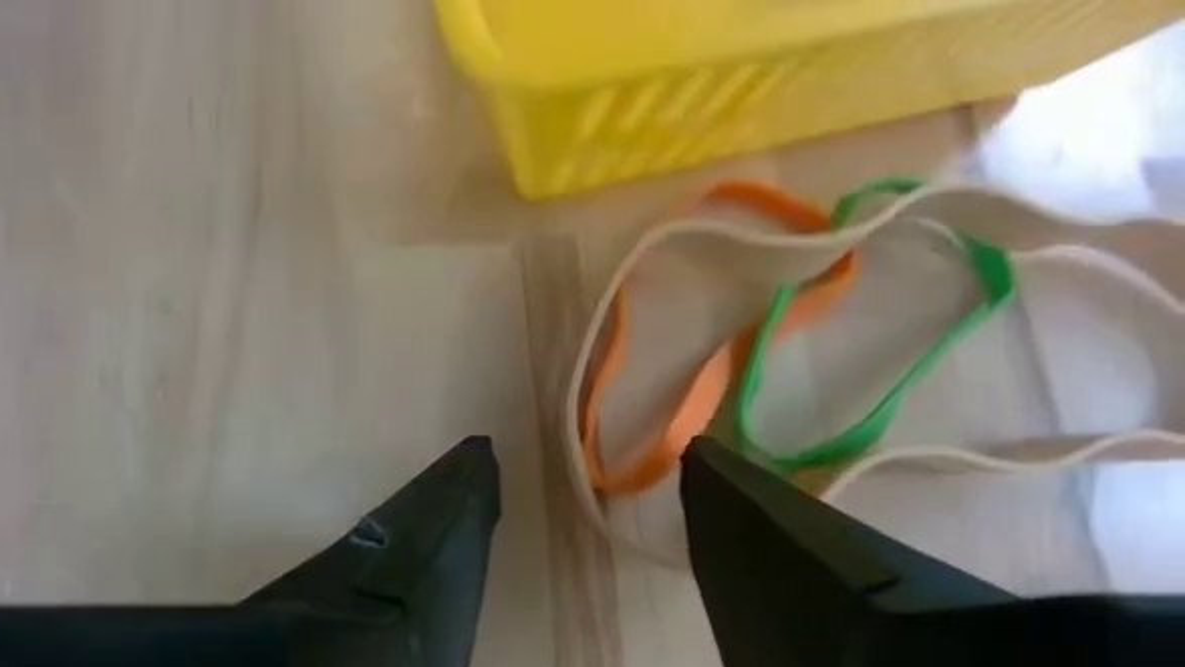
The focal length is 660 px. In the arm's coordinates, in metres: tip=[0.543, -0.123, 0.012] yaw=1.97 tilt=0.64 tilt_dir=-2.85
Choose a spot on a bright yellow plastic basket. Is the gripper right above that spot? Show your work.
Bright yellow plastic basket: pixel (742, 71)
Spot straight below the gripper: (588, 475)
Error right in the picture: about 0.014 m
Error up in the picture: about 0.049 m
Picture right, in the arm's axes = (cos(yaw), sin(yaw)) = (cos(1.97), sin(1.97)) = (-0.389, 0.921)
Picture up, in the arm's axes = (-sin(yaw), cos(yaw)) = (-0.921, -0.389)
Move = error right * picture right + error up * picture up = 0.014 * (-0.389, 0.921) + 0.049 * (-0.921, -0.389) = (-0.051, -0.006) m
New position = tip + move = (0.543, -0.123) + (-0.051, -0.006) = (0.492, -0.129) m
Length of the move = sqrt((-0.051)^2 + (-0.006)^2) = 0.051 m
Lined up (within 0.02 m)? 0.051 >= 0.02, so no
